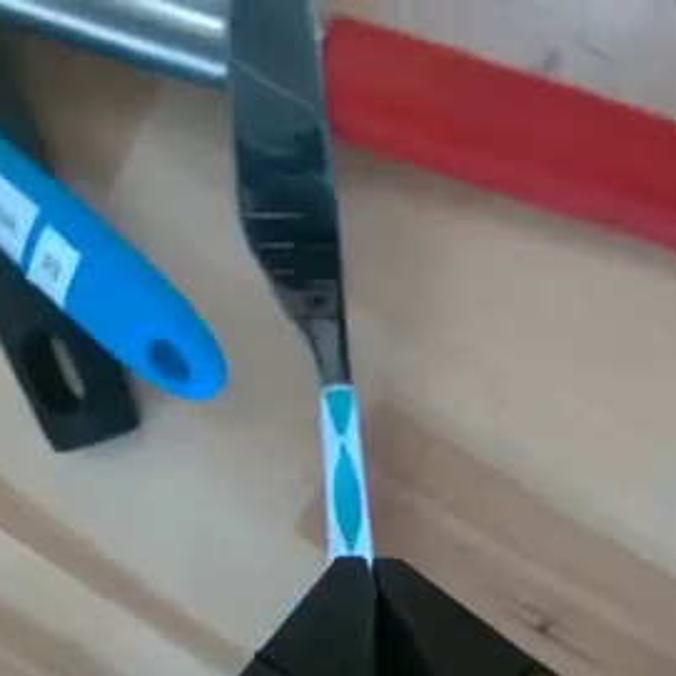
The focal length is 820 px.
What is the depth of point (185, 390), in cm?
14.1
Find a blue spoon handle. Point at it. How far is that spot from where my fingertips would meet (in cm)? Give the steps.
Where the fingertips would meet: pixel (374, 590), depth: about 10.9 cm
Blue spoon handle: pixel (76, 258), depth: about 14.0 cm
Forward = object depth - fingertip depth = 14.0 - 10.9 = 3.1 cm
Right of the fingertips: about -4.8 cm
Down from the fingertips: about -5.2 cm
Distance = sqrt(forward^2 + right^2 + down^2) = sqrt(3.1^2 + (-4.8)^2 + (-5.2)^2) = 7.7 cm
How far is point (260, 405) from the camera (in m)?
0.18
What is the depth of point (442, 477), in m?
0.18
